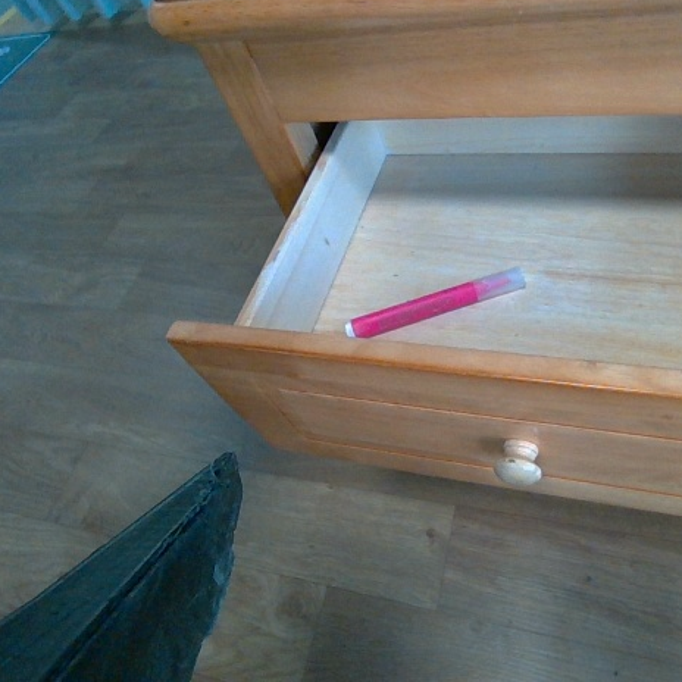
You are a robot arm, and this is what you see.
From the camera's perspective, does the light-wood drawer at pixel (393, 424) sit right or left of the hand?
left

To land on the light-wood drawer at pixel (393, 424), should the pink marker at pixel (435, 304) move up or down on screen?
down

